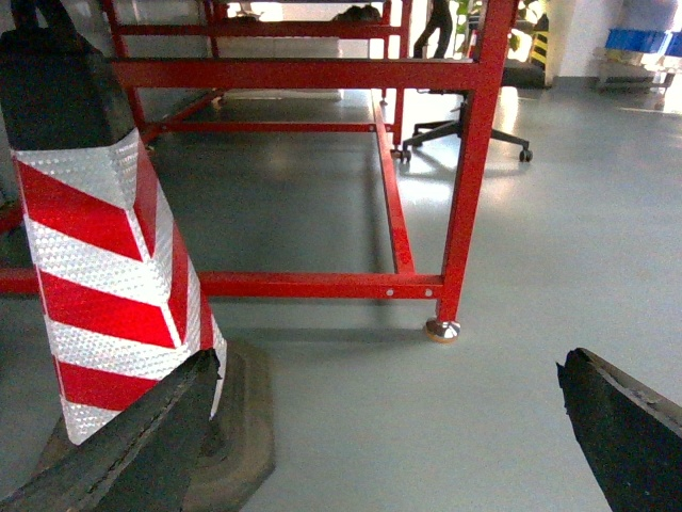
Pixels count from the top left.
What's the camera's distance to the point at x=188, y=269 in mm? Use a full sentence.
Looking through the camera, the point at x=188, y=269 is about 663 millimetres away.

What's the range from the camera to the point at x=639, y=478 in mm? Tell me briefly.
The point at x=639, y=478 is at a depth of 77 millimetres.

Which one is farther, camera-wise: the point at x=9, y=222 or the point at x=67, y=165? Use a full sentence.
Given the point at x=9, y=222 and the point at x=67, y=165, the farther one from the lens is the point at x=9, y=222.

Which one is more distant from the lens: the point at x=88, y=239 or the point at x=475, y=111? Use a full sentence.
From the camera's viewpoint, the farther of the point at x=88, y=239 and the point at x=475, y=111 is the point at x=475, y=111.

What's the distance from my viewpoint to the point at x=109, y=330 in mm? Use a full sentence.
From where the picture was taken, the point at x=109, y=330 is about 544 millimetres away.

What's the 3D distance the point at x=188, y=269 to the point at x=67, y=165 in mm? Use a full sentence.
Measured point to point, the point at x=188, y=269 and the point at x=67, y=165 are 241 millimetres apart.

